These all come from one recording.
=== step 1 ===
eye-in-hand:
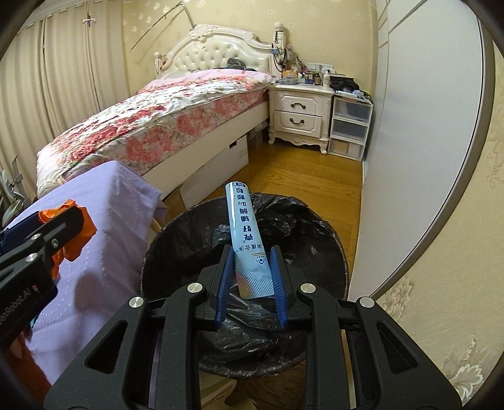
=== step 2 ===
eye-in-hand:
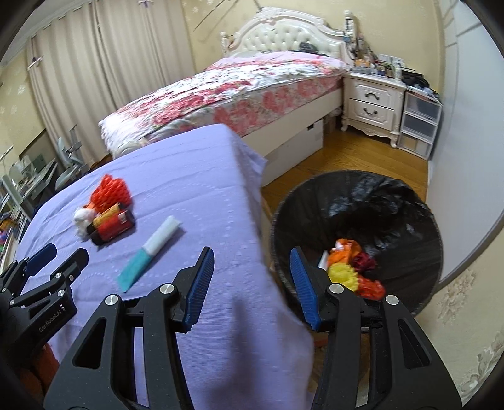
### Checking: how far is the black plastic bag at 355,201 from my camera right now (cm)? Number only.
30.3

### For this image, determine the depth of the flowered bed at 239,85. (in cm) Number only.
74.4

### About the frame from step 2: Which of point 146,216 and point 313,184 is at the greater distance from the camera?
point 313,184

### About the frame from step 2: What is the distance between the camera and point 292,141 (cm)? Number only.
113.7

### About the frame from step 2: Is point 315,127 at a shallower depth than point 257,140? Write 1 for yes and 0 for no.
0

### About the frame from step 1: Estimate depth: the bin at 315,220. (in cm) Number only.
27.1

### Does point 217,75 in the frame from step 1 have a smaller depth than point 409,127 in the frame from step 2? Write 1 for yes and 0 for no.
0

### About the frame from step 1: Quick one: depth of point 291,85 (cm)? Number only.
137.4

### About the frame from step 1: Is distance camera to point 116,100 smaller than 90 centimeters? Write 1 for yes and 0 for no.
0

